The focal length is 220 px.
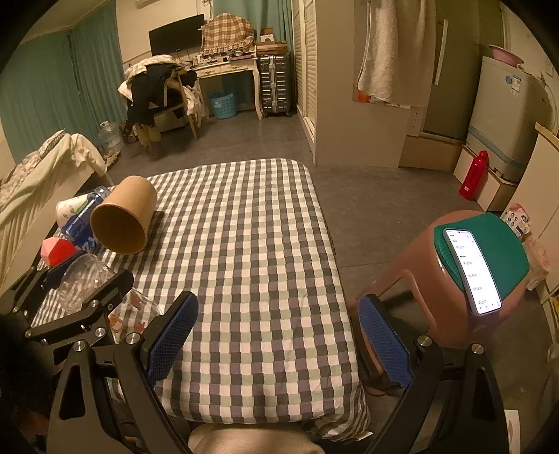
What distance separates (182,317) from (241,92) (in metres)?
2.679

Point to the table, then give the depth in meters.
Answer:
(245, 227), 0.272 meters

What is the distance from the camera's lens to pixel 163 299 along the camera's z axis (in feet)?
0.670

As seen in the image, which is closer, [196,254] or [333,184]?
[196,254]

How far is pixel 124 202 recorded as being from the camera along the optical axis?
0.216 m

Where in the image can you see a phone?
(472, 269)

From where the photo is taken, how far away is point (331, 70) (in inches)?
33.79

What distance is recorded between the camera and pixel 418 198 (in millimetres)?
1096

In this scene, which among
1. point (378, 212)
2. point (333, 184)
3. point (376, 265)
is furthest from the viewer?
point (333, 184)

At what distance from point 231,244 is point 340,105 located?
1123 mm

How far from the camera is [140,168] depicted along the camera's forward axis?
157.2cm

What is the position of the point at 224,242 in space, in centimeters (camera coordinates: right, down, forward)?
(-6.7, 0.9, 25.7)

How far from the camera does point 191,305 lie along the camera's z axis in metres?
0.098

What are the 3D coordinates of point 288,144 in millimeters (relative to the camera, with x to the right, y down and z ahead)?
(72, -712, 1597)

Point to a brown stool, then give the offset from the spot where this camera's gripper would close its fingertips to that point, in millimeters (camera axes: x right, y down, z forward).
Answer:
(434, 284), offset (248, 44, 145)

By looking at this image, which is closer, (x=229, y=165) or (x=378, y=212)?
(x=229, y=165)

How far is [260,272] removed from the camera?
225mm

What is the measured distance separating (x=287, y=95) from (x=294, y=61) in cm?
46.7

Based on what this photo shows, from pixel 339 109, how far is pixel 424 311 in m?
1.117

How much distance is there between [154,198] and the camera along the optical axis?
275 millimetres
